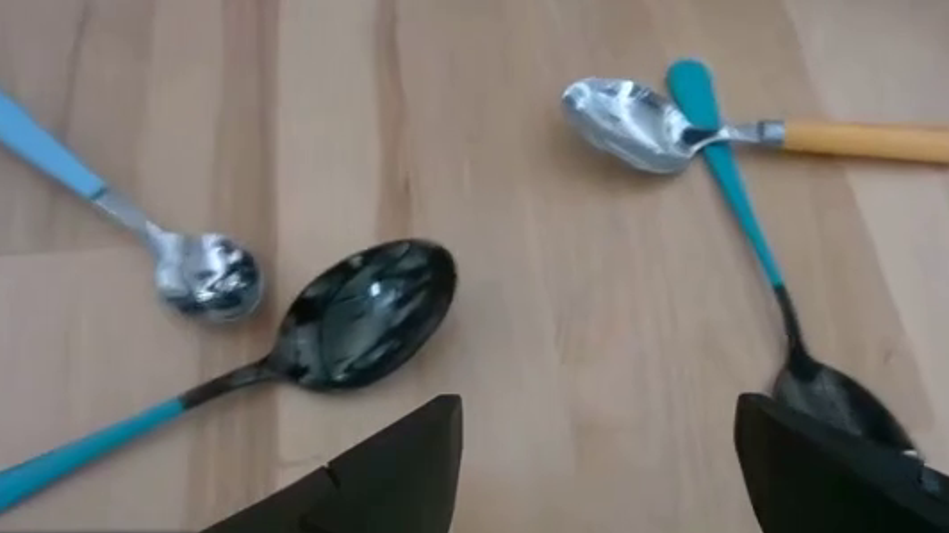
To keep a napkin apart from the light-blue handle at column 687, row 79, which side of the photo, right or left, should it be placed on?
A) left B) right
A
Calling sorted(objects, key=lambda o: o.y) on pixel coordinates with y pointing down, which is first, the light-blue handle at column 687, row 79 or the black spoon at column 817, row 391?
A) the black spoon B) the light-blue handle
B
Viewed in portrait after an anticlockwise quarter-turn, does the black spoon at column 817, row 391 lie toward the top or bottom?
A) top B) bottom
A
